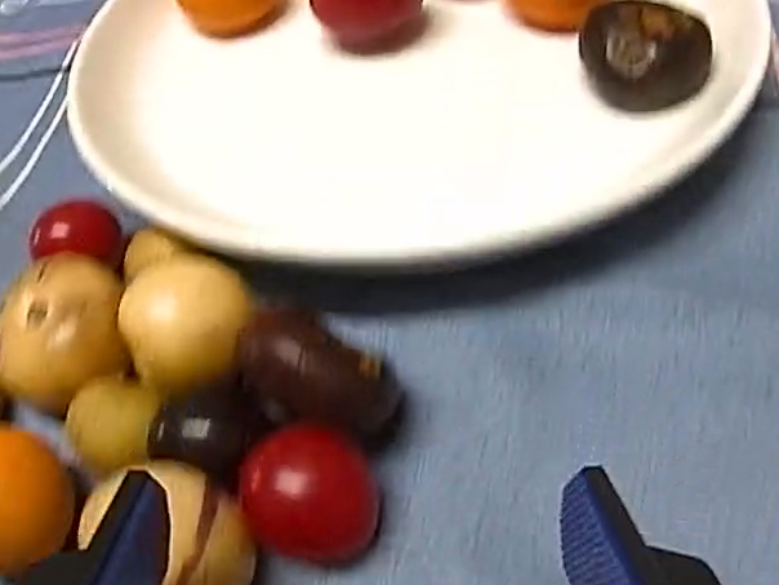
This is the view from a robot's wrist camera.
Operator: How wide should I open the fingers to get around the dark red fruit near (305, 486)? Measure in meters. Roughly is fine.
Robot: About 0.03 meters.
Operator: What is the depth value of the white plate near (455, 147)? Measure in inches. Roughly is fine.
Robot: About 10 inches.
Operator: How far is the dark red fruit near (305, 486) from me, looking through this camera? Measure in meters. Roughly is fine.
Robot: About 0.17 meters.
